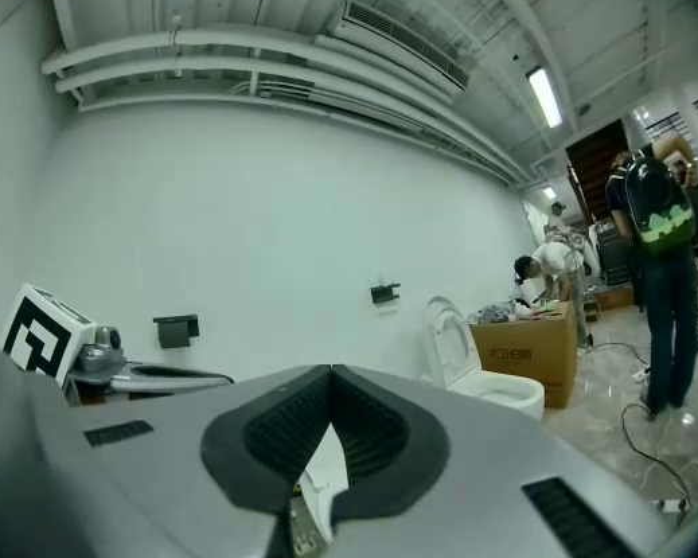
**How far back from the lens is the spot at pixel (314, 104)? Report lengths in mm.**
1276 mm

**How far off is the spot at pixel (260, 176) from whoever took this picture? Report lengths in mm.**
1062 mm

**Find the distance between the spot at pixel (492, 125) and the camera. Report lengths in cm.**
199.4 cm

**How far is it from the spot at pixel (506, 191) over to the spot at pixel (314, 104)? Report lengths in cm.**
378.7 cm

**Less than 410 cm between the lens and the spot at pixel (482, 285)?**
yep

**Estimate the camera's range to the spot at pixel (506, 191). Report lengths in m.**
3.147 m

